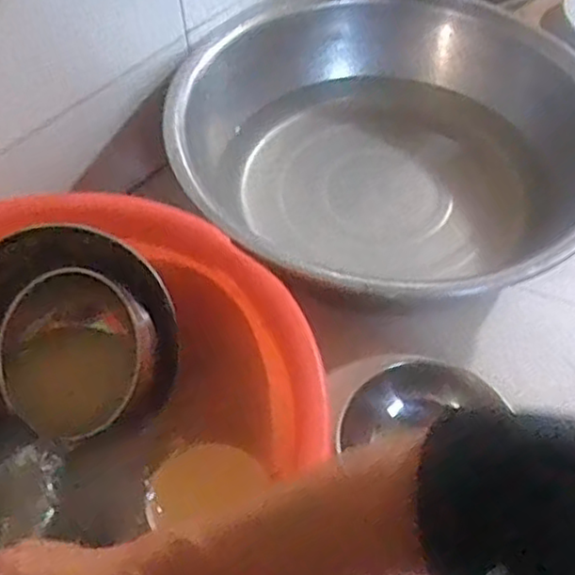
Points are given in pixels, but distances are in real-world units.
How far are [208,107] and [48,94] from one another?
156 mm

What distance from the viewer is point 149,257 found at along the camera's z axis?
0.58m

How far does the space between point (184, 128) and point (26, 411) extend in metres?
0.30

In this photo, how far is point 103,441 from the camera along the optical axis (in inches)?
20.81

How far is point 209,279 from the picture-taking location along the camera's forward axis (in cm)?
57.6

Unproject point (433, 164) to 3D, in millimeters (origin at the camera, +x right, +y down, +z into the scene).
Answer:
(176, -148, 818)

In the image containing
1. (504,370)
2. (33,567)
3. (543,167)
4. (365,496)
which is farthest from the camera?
(543,167)

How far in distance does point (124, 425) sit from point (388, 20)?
561 millimetres

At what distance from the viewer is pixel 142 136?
2.509ft

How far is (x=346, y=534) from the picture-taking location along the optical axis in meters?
0.34

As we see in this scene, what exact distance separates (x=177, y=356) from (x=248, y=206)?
24.2cm

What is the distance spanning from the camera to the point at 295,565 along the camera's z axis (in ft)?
1.15

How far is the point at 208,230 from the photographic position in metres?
0.58

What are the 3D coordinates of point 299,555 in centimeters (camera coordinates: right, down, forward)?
(0.6, 13.7, 34.7)

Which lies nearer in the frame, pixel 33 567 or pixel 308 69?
pixel 33 567

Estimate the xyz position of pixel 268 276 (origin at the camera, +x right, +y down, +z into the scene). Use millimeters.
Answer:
(-15, -9, 542)

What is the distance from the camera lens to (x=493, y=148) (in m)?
0.79

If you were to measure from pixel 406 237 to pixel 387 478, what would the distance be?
0.43 metres

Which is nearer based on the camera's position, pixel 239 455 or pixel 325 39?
pixel 239 455

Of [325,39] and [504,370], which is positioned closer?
[504,370]

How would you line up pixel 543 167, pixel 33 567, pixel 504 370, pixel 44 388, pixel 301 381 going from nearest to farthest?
pixel 33 567 < pixel 301 381 < pixel 44 388 < pixel 504 370 < pixel 543 167

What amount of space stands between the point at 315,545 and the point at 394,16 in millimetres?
657

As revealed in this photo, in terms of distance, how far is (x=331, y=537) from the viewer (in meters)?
0.34
